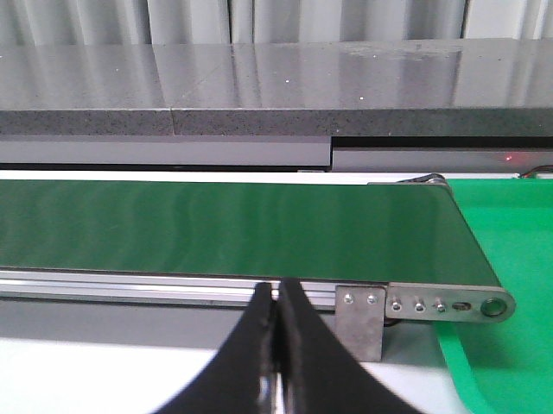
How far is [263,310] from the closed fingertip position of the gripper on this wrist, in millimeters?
24

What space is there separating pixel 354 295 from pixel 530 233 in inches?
10.68

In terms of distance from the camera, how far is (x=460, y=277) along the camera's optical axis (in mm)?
291

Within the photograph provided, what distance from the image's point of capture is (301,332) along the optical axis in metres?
0.085

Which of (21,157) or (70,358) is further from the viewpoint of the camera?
(21,157)

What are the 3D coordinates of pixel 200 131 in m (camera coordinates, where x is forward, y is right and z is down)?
(0.600, -0.103, -0.092)

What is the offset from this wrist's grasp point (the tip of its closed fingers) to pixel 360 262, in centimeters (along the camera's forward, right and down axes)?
(19.3, 6.0, 1.6)

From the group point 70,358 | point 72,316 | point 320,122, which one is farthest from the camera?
point 320,122

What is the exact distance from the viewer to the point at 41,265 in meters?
0.319

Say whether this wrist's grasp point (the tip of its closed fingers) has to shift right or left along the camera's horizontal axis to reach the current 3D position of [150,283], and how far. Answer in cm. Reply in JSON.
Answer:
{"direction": "left", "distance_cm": 9.1}

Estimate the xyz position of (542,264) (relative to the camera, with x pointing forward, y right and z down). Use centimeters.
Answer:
(40.7, 25.5, 6.4)

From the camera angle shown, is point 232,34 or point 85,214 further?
point 232,34

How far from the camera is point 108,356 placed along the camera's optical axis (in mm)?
329

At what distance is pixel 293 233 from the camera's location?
1.142 ft

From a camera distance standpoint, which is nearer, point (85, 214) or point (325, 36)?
point (85, 214)

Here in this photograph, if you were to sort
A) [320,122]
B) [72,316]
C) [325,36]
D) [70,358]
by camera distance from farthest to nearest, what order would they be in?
[325,36]
[320,122]
[72,316]
[70,358]

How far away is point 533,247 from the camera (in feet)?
1.417

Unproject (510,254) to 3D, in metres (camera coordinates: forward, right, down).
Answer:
(0.422, 0.232, 0.057)

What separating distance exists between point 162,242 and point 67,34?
1.145 m

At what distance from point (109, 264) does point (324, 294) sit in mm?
160

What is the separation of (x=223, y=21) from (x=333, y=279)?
1.020 m

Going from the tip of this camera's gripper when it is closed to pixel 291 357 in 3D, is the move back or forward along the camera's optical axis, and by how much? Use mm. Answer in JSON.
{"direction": "back", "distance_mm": 38}

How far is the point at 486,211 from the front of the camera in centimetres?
49.4

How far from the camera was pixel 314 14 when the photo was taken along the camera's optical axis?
3.746 feet

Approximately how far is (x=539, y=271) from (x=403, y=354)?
0.174 m

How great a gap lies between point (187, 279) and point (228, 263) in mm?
32

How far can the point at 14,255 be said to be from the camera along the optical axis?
1.089ft
